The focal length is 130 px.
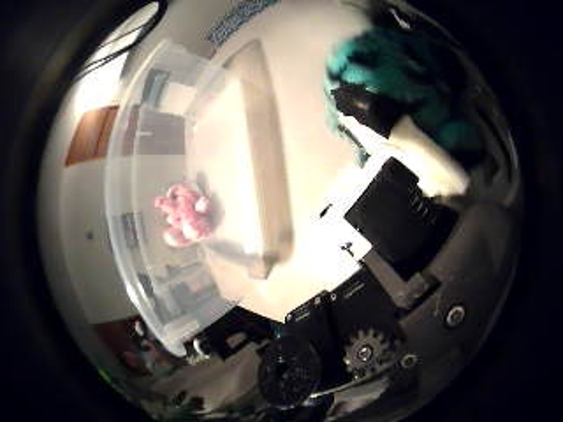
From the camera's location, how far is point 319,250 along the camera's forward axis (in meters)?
0.15

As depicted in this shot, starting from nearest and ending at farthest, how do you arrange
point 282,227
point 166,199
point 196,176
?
point 166,199, point 196,176, point 282,227

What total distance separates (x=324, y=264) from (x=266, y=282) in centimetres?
12.4

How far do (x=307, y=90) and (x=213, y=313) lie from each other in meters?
0.31

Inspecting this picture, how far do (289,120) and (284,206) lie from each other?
115mm

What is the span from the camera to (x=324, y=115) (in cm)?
12.5

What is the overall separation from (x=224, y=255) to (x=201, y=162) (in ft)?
0.38

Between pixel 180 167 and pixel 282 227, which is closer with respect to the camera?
pixel 180 167

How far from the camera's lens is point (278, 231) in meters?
0.19

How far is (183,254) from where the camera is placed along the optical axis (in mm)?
109

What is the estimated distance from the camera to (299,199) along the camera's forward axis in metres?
0.16

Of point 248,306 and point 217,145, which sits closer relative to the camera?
point 217,145

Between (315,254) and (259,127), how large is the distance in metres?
0.20

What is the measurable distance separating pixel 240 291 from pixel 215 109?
266 mm

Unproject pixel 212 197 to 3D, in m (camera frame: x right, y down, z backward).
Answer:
(-0.079, -0.011, -0.144)

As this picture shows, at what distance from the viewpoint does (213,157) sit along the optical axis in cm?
14.8

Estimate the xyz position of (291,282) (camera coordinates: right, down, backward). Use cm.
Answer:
(1.9, 11.5, -18.5)

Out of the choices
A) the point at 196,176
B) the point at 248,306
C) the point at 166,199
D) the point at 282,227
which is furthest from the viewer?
the point at 248,306

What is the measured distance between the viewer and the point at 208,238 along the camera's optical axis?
0.447ft

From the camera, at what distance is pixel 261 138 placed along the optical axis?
183 mm

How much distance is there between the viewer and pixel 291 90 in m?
0.14

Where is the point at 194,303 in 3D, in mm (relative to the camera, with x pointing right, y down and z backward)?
(-94, 107, -108)
